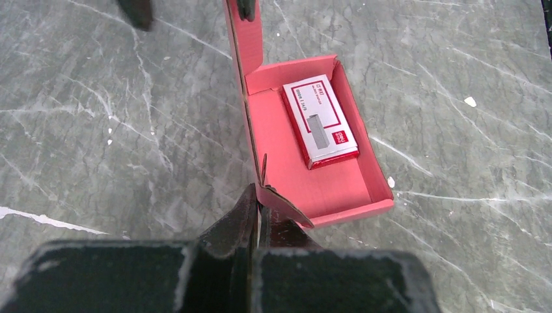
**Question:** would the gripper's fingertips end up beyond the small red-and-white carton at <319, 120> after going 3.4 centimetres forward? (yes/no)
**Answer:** no

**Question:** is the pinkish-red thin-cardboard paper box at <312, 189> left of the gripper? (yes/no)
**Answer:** no

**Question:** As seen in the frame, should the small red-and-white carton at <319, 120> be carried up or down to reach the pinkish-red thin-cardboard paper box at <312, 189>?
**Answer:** down

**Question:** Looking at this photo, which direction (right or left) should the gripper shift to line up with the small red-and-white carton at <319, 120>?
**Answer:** right

